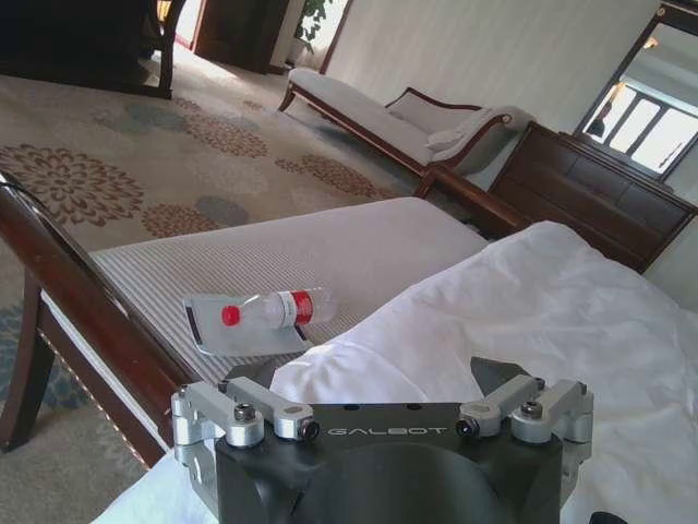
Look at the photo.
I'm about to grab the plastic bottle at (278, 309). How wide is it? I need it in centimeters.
Around 6.1 centimeters
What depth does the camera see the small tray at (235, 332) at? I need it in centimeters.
Around 68.6 centimeters
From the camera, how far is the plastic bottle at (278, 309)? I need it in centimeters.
Around 71.8 centimeters
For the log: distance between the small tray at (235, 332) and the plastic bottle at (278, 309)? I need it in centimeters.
Around 7.9 centimeters
